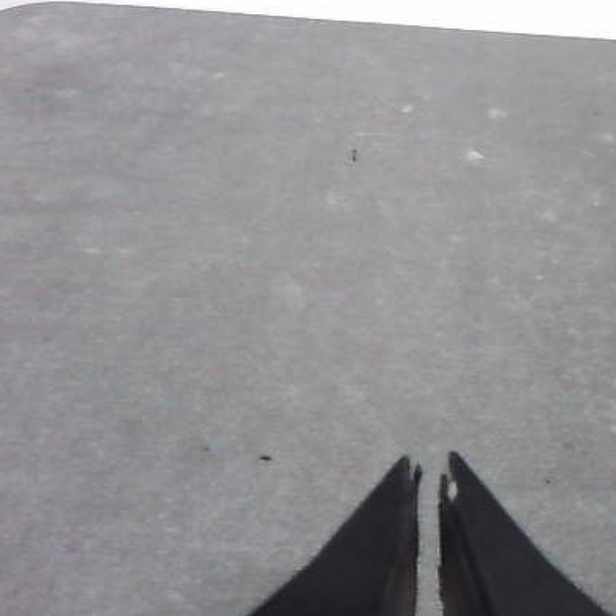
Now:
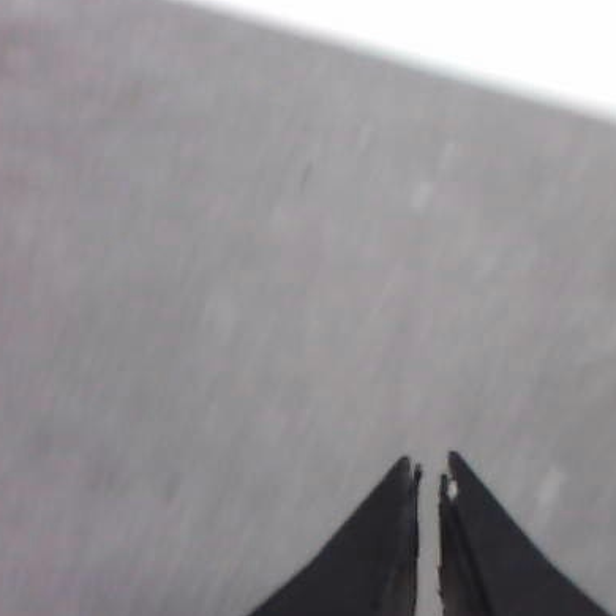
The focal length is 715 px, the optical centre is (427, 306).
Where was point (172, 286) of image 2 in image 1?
[234, 279]
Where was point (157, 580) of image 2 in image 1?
[250, 559]
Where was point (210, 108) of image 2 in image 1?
[252, 109]
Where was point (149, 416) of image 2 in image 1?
[225, 403]
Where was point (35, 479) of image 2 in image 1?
[121, 477]
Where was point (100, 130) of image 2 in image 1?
[149, 147]
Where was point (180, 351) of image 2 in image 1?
[249, 339]
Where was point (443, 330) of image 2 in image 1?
[512, 282]
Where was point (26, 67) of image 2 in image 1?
[74, 103]
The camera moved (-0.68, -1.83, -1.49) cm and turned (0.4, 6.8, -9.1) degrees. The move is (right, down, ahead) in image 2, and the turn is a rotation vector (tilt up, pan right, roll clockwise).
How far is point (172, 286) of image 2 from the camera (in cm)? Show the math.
Match in image 1: (234, 279)
Lens distortion: small
Without the rotation = (234, 279) rotated by (-0.4, -6.8, 9.1) degrees = (147, 245)
Shift in y = 245 − 286 = -41 px
Pixels from centre = 245 − 306 = -61 px
Depth = (focal length × move down − pixels from centre × move ahead) ÷ shift = (715 × (-1.83) − (-61) × (-1.49)) ÷ (-41) = (-1308.45 − 90.89) ÷ (-41) = -1399.34 ÷ (-41) = 34.1 cm
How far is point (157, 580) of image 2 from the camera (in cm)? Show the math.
Match in image 1: (250, 559)
Lens distortion: small
Without the rotation = (250, 559) rotated by (-0.4, -6.8, 9.1) degrees = (116, 536)
Shift in y = 536 − 580 = -44 px
Pixels from centre = 536 − 306 = 230 px
Depth = (focal length × move down − pixels from centre × move ahead) ÷ shift = (715 × (-1.83) − 230 × (-1.49)) ÷ (-44) = (-1308.45 − (-342.7)) ÷ (-44) = -965.75 ÷ (-44) = 21.9 cm
